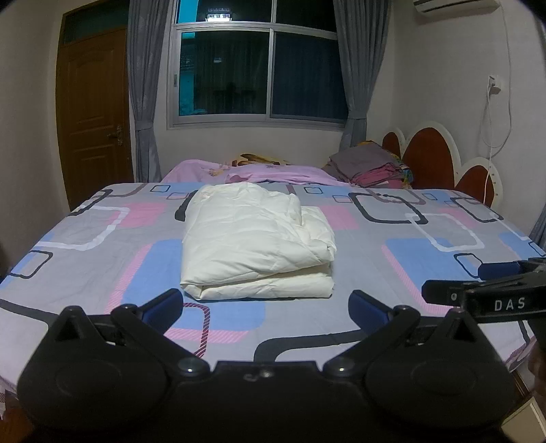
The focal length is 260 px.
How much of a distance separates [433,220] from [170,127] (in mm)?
2033

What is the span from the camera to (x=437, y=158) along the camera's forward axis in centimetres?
149.2

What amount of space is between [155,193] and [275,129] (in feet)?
5.15

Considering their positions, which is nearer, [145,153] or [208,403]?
[208,403]

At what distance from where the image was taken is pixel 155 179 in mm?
2003

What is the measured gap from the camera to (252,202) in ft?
1.63

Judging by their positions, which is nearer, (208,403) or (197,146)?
(208,403)

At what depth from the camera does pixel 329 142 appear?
2213mm

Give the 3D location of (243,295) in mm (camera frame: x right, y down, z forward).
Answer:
(-38, 105, 393)

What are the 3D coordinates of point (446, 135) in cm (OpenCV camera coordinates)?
(125.7, -66.1, 136.4)

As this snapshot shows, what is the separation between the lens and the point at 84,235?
518mm

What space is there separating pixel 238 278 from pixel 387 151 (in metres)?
1.91

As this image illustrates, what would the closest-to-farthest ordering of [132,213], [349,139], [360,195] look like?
1. [132,213]
2. [360,195]
3. [349,139]

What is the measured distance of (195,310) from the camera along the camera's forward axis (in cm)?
37.0

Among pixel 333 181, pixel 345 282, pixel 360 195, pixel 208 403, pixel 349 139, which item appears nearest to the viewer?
pixel 208 403

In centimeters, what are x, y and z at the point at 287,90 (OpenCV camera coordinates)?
(17.5, -123.3, 199.4)

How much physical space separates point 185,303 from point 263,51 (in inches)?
86.25

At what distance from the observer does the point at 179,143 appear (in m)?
2.01

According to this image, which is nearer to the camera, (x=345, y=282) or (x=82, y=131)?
(x=345, y=282)

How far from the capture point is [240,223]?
1.484 feet

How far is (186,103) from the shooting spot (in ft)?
6.31

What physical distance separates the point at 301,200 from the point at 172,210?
0.41 meters

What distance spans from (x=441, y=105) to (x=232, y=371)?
2.12 m
